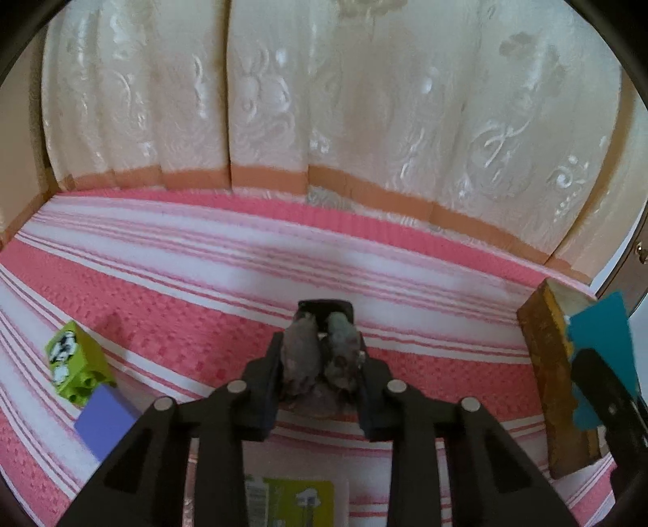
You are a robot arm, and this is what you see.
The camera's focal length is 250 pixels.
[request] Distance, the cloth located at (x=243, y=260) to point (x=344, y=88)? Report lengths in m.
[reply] Approximately 0.201 metres.
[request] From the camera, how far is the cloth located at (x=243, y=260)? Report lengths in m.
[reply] Approximately 0.200 metres.
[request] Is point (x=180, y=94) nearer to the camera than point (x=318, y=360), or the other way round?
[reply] Point (x=318, y=360).
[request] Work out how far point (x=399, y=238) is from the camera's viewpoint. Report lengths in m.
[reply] Approximately 0.260 metres.
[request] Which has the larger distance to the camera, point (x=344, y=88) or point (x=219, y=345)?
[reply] Point (x=344, y=88).
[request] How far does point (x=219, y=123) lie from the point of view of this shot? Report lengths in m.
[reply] Approximately 0.207 metres.
